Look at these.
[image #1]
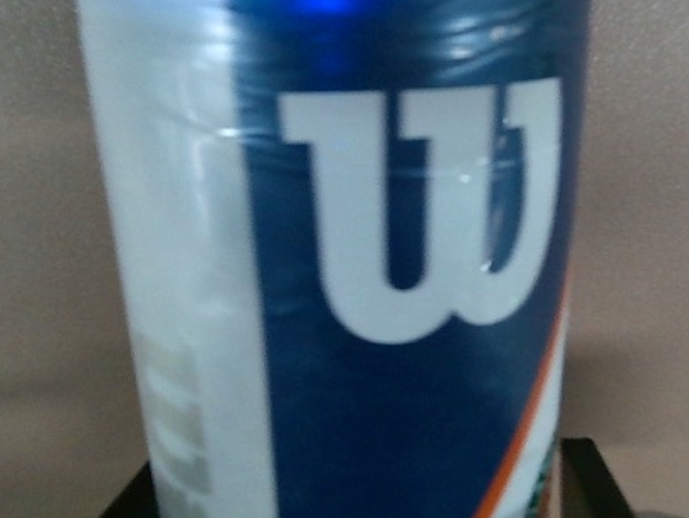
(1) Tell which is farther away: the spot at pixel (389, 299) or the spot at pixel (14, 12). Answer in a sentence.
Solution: Out of the spot at pixel (389, 299) and the spot at pixel (14, 12), the one further from the camera is the spot at pixel (14, 12).
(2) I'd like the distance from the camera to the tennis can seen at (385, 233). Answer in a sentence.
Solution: From where the picture was taken, the tennis can seen at (385, 233) is about 3.5 in away.
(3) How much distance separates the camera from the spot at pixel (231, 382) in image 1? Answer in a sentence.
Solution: The range from the camera to the spot at pixel (231, 382) in image 1 is 3.9 in.
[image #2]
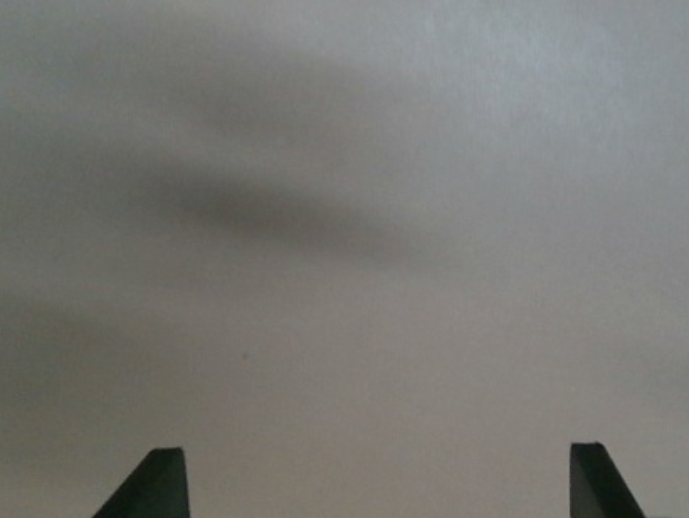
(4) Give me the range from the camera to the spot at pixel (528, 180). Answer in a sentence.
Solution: Measured from the camera, the spot at pixel (528, 180) is 14.7 in away.
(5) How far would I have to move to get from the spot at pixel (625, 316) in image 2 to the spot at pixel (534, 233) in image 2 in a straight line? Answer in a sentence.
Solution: The actual distance between the spot at pixel (625, 316) in image 2 and the spot at pixel (534, 233) in image 2 is close to 3.2 in.
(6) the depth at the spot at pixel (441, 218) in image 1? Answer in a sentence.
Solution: Looking through the camera, the spot at pixel (441, 218) in image 1 is about 3.5 in away.
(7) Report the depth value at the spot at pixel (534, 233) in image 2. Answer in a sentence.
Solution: The estimated depth of the spot at pixel (534, 233) in image 2 from the camera is 15.0 in.
